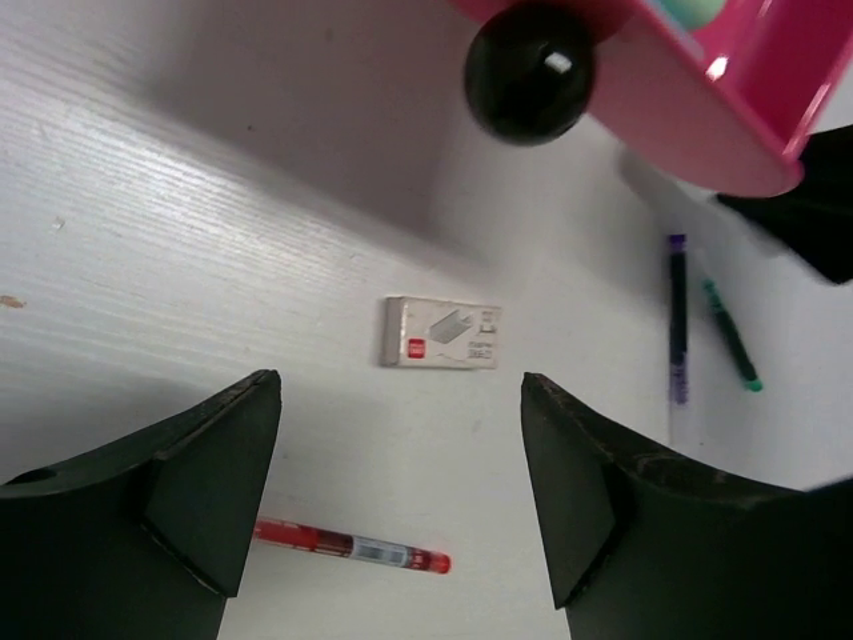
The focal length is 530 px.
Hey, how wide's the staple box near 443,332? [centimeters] About 3.0 cm across.
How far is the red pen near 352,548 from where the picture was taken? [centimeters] The red pen near 352,548 sits about 23.2 cm away.
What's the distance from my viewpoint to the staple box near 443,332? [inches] Somewhere near 9.2 in.
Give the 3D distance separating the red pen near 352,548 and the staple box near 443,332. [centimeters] I'd say 10.4 cm.
